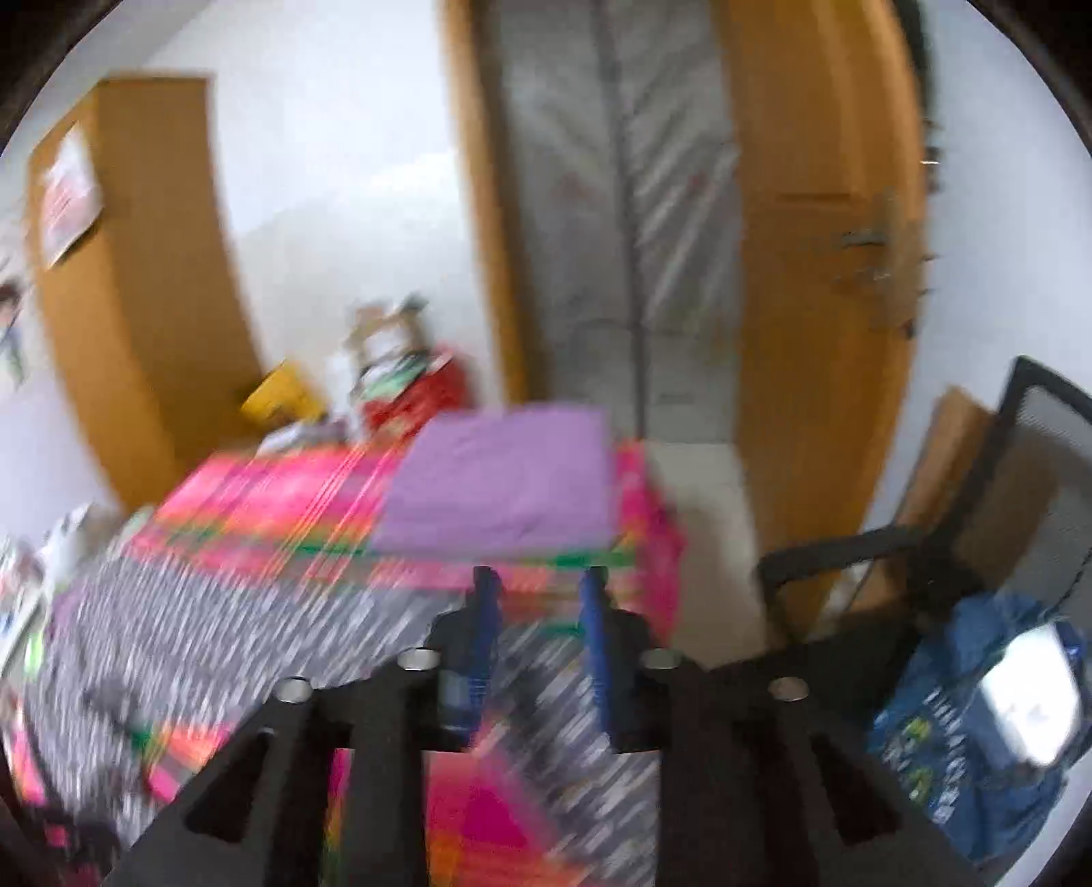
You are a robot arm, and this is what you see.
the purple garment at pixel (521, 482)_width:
8 in
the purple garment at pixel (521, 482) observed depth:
15 in
